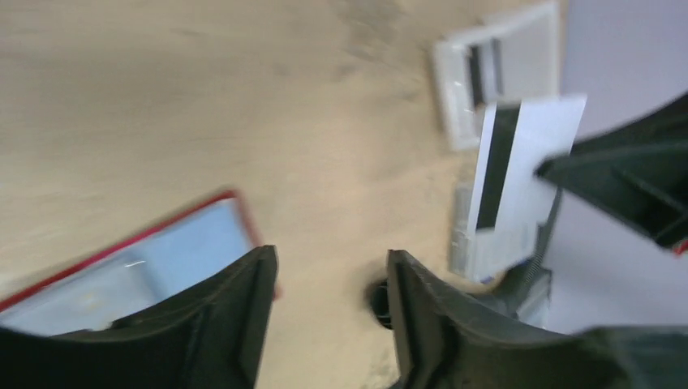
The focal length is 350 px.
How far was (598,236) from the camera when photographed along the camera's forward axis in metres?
0.72

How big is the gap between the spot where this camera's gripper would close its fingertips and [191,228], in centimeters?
13.6

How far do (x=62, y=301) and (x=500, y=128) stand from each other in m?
0.26

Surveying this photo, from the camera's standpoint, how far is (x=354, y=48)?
313 millimetres

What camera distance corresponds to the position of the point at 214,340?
0.269ft

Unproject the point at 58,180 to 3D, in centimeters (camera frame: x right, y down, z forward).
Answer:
(-15.9, -0.9, 18.8)

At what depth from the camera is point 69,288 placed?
198mm

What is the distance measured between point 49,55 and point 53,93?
0.062ft

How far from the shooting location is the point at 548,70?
0.45m

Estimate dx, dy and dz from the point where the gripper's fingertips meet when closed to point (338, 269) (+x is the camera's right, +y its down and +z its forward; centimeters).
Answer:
(-0.3, 4.6, 19.4)

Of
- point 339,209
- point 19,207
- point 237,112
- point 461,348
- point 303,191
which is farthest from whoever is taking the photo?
point 339,209

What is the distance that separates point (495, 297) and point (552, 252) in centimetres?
35.8

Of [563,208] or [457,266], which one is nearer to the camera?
[457,266]

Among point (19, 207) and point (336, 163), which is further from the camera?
point (336, 163)

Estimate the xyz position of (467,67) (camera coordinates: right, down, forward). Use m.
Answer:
(0.146, -0.161, 0.429)

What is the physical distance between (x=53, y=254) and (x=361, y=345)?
294mm

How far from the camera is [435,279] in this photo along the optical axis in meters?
0.11

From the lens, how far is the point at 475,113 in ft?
1.47

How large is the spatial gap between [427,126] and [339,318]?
0.23m

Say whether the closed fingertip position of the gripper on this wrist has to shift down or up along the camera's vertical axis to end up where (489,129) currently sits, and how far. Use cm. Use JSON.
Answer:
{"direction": "up", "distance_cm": 6.0}

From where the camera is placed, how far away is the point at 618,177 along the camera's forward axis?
191 millimetres

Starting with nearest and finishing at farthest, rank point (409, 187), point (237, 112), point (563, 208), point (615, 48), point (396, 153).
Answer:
point (237, 112) → point (396, 153) → point (409, 187) → point (615, 48) → point (563, 208)

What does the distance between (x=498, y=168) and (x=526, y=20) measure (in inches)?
13.02

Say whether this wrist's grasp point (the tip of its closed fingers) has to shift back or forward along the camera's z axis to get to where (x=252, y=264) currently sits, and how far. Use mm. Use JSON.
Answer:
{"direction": "back", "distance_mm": 33}

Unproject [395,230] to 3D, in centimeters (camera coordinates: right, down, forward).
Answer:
(5.2, 3.7, 39.3)

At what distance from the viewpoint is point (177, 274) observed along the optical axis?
0.24m

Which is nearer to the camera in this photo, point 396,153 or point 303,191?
point 303,191
